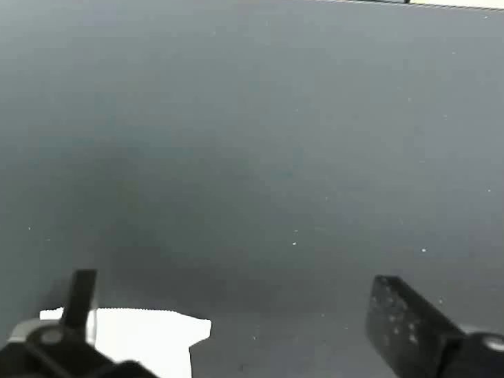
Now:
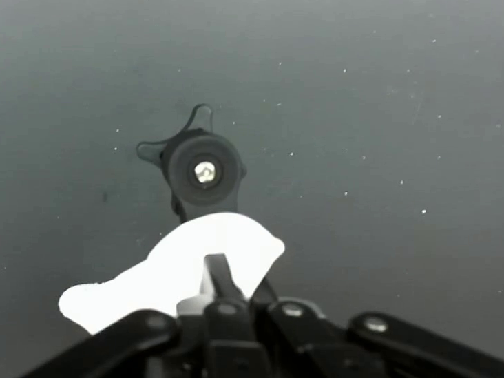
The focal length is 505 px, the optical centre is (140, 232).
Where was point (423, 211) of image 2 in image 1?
out of view
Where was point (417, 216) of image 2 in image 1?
out of view
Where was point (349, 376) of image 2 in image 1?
on the gripper
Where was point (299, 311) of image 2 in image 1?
on the gripper
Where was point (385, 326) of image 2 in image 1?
on the gripper
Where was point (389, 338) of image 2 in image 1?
on the gripper
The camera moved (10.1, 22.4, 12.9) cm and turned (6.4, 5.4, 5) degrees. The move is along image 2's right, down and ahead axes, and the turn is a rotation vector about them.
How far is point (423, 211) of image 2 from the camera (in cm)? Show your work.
Match in image 1: out of view, so can't triangulate
Depth by eye ≈ 41.5 cm
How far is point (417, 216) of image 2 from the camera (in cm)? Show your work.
Match in image 1: out of view, so can't triangulate
Depth by eye ≈ 41.5 cm
